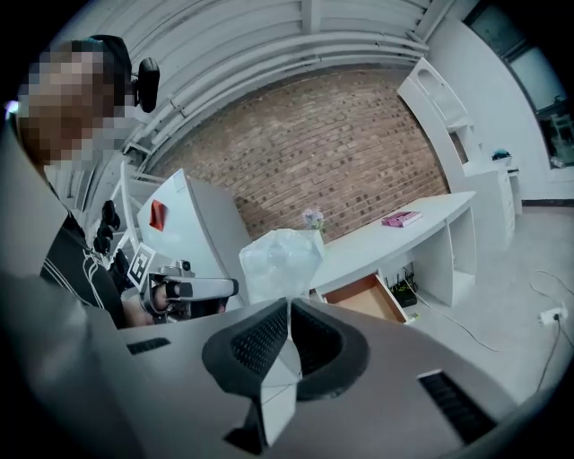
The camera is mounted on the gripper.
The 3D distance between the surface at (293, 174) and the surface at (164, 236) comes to 110cm.
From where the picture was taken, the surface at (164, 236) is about 64cm away.
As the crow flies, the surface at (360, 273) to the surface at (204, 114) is 220cm.
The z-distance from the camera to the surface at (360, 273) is 61cm.
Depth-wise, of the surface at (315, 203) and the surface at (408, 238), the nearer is the surface at (408, 238).
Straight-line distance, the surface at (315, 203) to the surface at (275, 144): 69cm.
